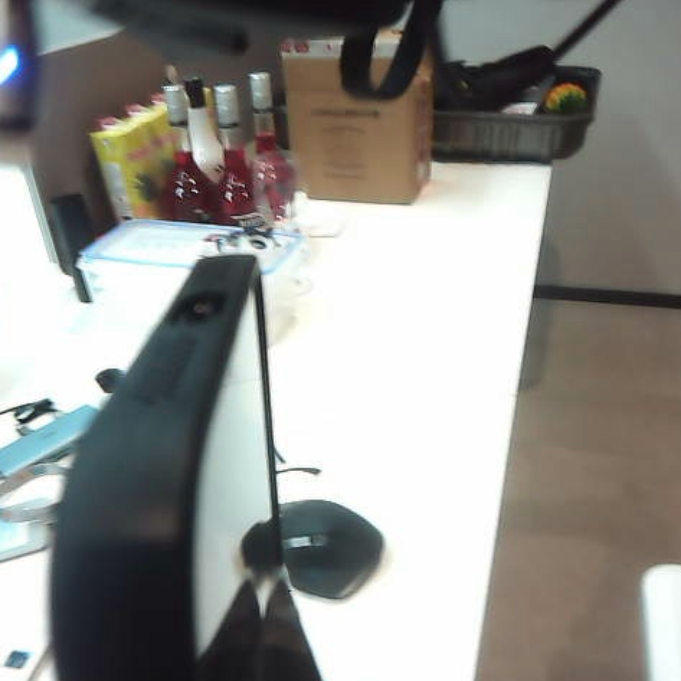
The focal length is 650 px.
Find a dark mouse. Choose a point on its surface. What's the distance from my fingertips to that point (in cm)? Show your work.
Where the fingertips would meet: pixel (236, 607), depth ≈ 9.5 cm
Dark mouse: pixel (331, 546), depth ≈ 53.8 cm
Forward = object depth − fingertip depth = 53.8 − 9.5 = 44.3 cm
Right of the fingertips ≈ 3.5 cm
Down from the fingertips ≈ 12.7 cm
Straight-line distance = √(forward² + right² + down²) = √(44.3² + 3.5² + 12.7²) = 46.2 cm
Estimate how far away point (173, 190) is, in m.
1.06
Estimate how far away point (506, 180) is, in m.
1.35
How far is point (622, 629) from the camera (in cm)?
128.8
